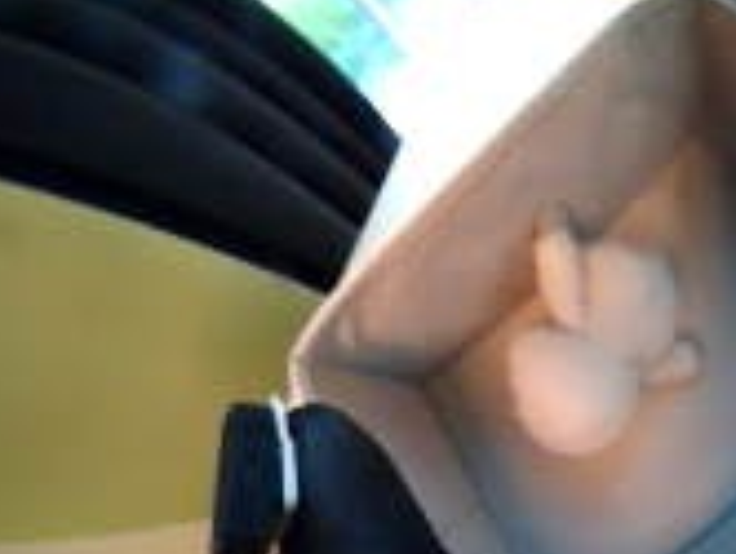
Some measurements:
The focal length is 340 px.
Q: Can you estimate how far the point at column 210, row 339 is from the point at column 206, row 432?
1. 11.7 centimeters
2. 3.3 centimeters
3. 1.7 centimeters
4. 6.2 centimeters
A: 1. 11.7 centimeters
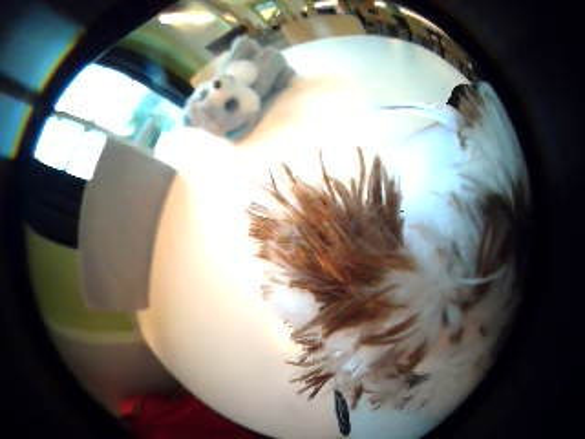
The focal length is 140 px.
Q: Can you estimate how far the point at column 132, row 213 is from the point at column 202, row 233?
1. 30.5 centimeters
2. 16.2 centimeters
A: 2. 16.2 centimeters
